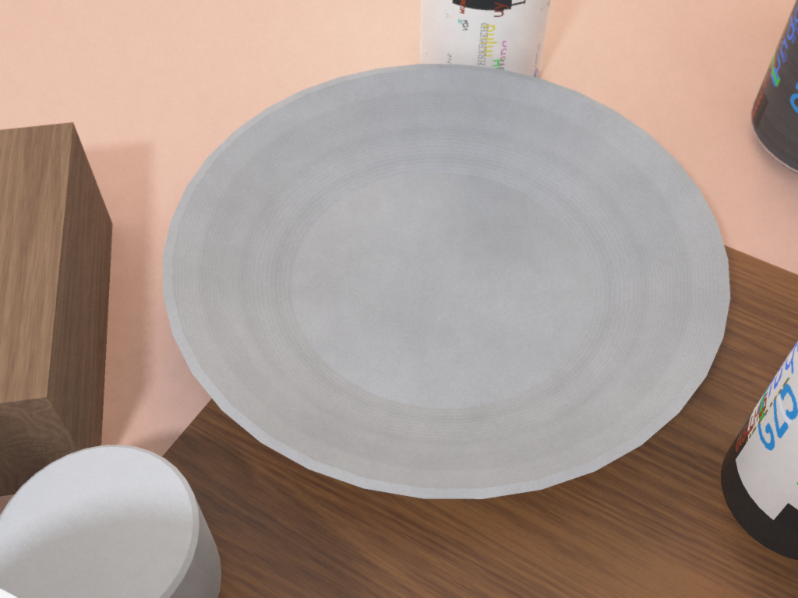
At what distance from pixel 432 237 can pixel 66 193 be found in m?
0.13

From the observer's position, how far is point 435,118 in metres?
0.34

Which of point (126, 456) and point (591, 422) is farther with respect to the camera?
point (591, 422)

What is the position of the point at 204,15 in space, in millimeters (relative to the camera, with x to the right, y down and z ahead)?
(-92, -134, 412)

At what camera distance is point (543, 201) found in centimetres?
33.1

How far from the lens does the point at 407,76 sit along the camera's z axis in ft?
1.14

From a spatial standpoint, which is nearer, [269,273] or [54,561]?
[54,561]

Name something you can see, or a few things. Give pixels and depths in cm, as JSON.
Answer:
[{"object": "plate", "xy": [446, 281], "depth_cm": 30.8}]

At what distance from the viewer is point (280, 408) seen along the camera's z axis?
261 millimetres

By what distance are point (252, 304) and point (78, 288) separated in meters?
0.06

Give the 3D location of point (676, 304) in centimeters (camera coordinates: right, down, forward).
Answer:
(9.1, 0.2, 28.5)

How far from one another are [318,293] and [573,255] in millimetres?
93

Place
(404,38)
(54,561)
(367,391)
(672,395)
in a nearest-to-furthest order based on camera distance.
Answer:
(54,561) → (672,395) → (367,391) → (404,38)

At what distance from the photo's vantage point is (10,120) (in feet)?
1.21

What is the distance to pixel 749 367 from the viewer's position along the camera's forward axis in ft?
0.95

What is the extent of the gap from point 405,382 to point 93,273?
0.11 metres

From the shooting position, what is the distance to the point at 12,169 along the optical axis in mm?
278

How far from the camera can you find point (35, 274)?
9.91 inches
